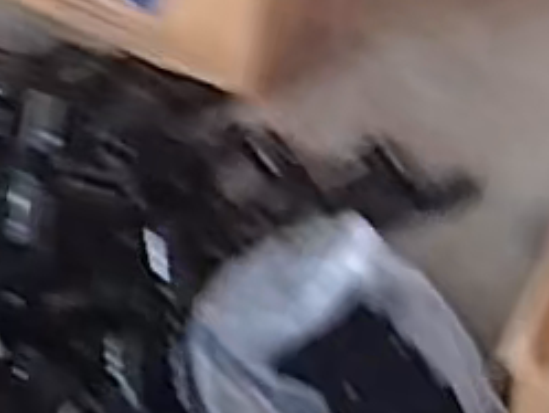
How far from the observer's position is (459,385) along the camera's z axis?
35.44 inches

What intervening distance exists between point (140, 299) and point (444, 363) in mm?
229

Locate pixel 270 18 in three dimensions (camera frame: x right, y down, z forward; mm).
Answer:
(-4, -162, 1082)

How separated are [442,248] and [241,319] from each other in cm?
25.1

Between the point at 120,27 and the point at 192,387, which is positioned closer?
the point at 192,387

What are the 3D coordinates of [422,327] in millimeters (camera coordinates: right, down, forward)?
(111, 91, 929)

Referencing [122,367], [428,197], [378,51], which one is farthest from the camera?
[378,51]

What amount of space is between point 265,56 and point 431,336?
314mm

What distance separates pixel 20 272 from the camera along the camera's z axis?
88.2 cm

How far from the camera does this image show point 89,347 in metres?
0.869

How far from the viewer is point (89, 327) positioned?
2.875 feet

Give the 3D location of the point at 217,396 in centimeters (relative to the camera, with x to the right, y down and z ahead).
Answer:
(-4.0, 13.1, 84.9)

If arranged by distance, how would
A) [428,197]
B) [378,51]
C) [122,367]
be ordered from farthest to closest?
1. [378,51]
2. [428,197]
3. [122,367]

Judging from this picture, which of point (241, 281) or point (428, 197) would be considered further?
point (428, 197)

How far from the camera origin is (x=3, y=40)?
111.6 cm

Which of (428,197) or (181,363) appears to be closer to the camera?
(181,363)

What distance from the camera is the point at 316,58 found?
4.074 feet

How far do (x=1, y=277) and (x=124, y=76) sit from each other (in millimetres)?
288

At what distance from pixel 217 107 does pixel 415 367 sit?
30.8 centimetres

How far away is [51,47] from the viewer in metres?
1.114

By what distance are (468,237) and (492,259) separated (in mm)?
30

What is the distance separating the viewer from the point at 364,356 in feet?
3.115

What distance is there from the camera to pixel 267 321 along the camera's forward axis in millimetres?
860
